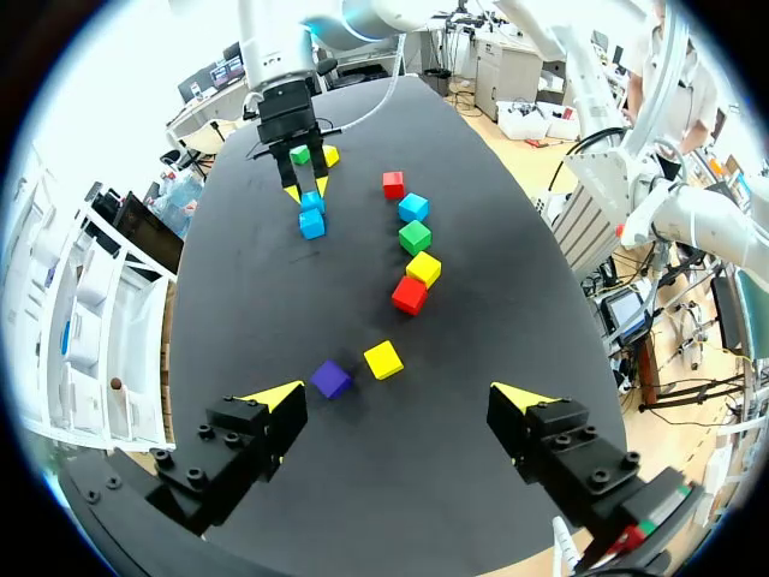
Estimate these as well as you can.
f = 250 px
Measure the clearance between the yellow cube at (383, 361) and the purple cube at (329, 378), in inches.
0.9
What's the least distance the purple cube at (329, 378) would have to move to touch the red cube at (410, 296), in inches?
3.7
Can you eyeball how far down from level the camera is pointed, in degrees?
64
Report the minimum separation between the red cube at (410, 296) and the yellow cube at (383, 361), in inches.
1.6
